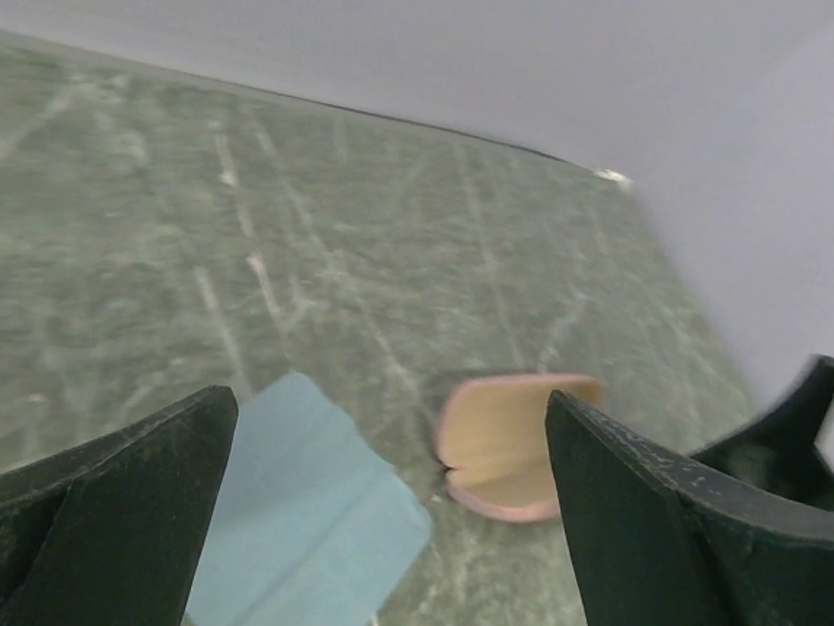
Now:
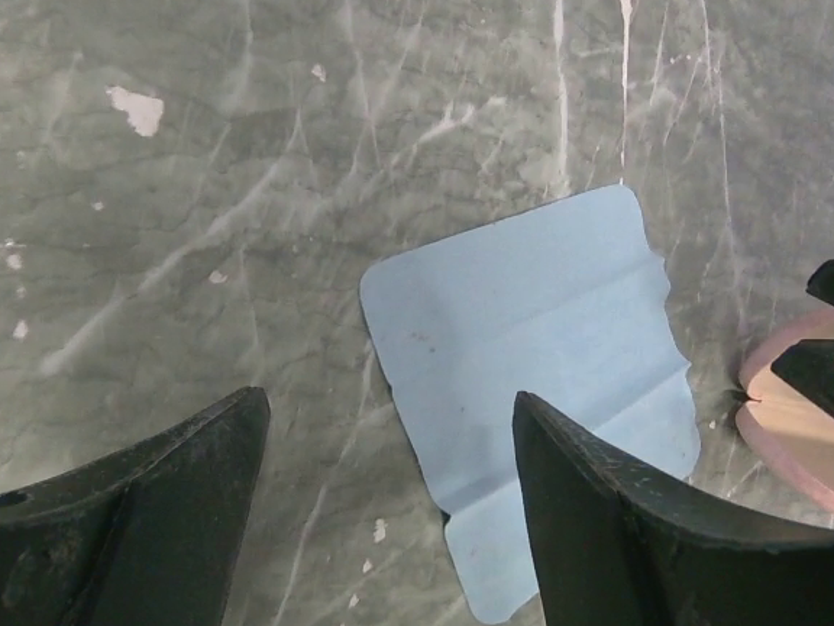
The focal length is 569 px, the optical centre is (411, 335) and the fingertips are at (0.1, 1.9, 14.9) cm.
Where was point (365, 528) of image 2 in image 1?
out of view
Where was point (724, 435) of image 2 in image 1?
[449, 502]
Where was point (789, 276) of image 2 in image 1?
[460, 373]
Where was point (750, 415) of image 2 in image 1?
[452, 480]
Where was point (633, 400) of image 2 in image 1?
[355, 511]
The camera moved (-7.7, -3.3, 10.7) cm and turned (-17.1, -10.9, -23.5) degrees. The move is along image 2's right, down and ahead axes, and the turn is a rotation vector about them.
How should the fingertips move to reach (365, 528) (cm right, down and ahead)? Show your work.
In image 1: out of view, so can't triangulate
Estimated depth ~ 17.2 cm
Right of the camera = (x - centre x) * depth / focal length = (365 - 411) * 17.2 / 569 = -1.4 cm
Down from the camera = (y - centre y) * depth / focal length = (528 - 335) * 17.2 / 569 = 5.8 cm
Offset = (right, down, depth) - fingertips = (-1.4, 5.8, 17.2) - (0.1, 1.9, 14.9) = (-1.5, 3.9, 2.3) cm
Would the fingertips close on that exact spot? no
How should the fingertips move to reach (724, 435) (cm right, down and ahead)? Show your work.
In image 1: (449, 502)
Lens distortion: small
Without the rotation = (449, 502) rotated by (17.1, 10.9, 23.5) degrees = (519, 356)
Parallax in x = 519 - 724 = -205 px
Pixels from centre = 519 - 411 = 108 px
Depth = (focal length * move right - pixels from centre * move ahead) / parallax = (569 * (-7.7) - 108 * 10.7) / (-205) = (-4381.3 - 1155.6) / (-205) = -5536.9 / (-205) = 27.0 cm
Right of the camera ~ 15.0 cm
Down from the camera ~ 4.8 cm
Offset = (right, down, depth) - fingertips = (15.0, 4.8, 27.0) - (0.1, 1.9, 14.9) = (14.9, 2.9, 12.1) cm
Would the fingertips close on that exact spot? no
